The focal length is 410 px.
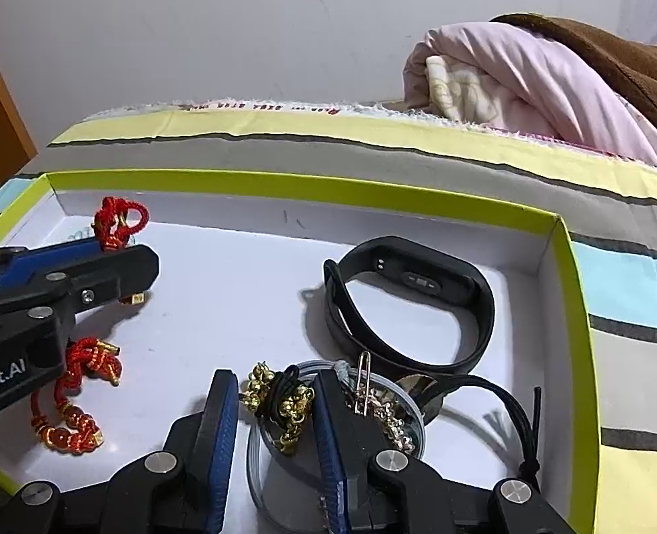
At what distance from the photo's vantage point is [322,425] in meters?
0.093

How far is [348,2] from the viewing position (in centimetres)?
97.3

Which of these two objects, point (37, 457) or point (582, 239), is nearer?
point (37, 457)

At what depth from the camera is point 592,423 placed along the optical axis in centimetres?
9.1

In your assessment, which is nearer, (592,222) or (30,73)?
(592,222)

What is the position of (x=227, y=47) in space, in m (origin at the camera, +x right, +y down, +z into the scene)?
(-0.263, -0.620, 1.005)

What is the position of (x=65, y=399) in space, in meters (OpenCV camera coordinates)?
(-0.098, 0.050, 0.125)

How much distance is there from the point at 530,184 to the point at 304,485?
0.196 meters

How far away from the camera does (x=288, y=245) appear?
0.186 m

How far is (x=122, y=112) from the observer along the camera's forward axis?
1.075ft

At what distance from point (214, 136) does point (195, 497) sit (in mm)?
251

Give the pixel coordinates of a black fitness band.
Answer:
[408,299]

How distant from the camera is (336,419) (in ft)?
0.300

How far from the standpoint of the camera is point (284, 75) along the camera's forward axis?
109.9 centimetres

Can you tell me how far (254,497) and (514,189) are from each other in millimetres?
198

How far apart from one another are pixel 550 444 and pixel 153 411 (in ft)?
0.452

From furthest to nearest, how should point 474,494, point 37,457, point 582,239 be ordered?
point 582,239, point 37,457, point 474,494

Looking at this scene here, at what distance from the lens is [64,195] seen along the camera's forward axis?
0.210m
